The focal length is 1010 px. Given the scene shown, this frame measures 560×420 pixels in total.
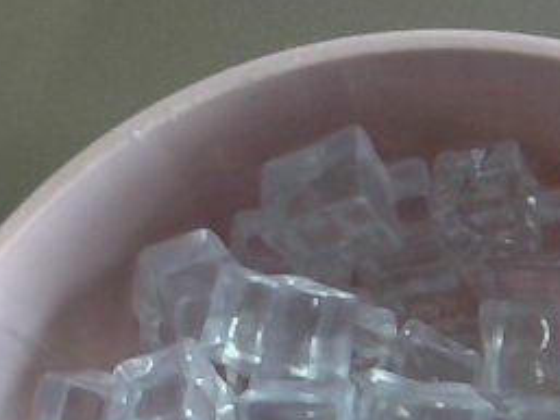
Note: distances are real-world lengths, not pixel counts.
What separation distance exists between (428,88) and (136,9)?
0.11m

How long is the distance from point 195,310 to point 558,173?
8.3 centimetres

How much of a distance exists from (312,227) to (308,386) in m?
0.03

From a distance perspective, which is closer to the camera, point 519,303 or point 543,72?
point 543,72

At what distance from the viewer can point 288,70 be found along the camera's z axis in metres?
0.17

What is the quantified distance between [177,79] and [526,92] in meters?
0.11

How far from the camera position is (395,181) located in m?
0.22

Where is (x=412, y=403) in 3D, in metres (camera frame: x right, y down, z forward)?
(0.027, 0.039, 0.206)

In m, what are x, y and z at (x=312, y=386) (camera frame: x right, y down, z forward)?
(0.007, 0.036, 0.207)

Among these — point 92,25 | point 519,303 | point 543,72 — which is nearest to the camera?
point 543,72

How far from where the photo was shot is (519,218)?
22.0 cm

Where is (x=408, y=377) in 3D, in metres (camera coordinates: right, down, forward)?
(0.027, 0.035, 0.212)

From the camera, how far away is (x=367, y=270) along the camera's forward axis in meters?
0.22

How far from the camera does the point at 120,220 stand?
19.9cm

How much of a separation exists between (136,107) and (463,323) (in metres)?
0.10

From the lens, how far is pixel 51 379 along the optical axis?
218mm

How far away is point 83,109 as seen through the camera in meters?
0.27

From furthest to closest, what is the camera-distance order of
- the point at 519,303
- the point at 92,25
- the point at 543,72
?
the point at 92,25, the point at 519,303, the point at 543,72

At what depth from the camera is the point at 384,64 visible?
0.17m

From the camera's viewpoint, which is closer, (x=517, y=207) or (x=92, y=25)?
(x=517, y=207)

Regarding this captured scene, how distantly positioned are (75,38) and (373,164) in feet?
0.32

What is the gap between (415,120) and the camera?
207 millimetres

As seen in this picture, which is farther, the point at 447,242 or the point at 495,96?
the point at 447,242
